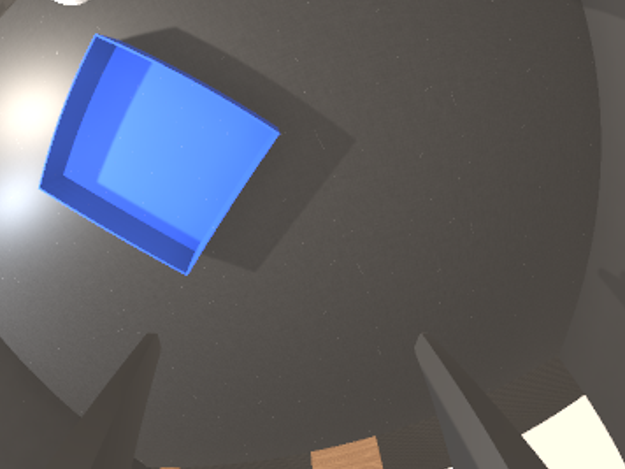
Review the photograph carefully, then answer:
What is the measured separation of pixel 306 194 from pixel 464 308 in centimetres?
36.3

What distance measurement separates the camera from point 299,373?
0.531m

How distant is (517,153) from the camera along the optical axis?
39.7cm

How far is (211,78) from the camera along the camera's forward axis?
0.310 metres

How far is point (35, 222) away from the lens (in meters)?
0.337

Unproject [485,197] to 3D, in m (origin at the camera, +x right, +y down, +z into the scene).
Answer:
(0.264, -0.059, 0.422)

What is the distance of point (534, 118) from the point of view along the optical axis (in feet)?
1.230

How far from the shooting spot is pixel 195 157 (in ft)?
1.127

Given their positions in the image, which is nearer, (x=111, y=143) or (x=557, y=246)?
(x=111, y=143)

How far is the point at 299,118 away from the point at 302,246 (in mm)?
168

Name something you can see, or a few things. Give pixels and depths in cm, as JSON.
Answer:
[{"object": "bin", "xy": [151, 151], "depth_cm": 33.1}]

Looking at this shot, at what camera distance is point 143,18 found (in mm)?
261

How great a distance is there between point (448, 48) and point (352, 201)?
9.62 inches

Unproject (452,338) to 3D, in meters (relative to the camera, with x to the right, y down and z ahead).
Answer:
(0.280, 0.194, 0.546)

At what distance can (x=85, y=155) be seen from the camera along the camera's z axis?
31.4 cm

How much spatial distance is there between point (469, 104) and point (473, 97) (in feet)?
0.039

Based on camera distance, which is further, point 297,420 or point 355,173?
point 297,420
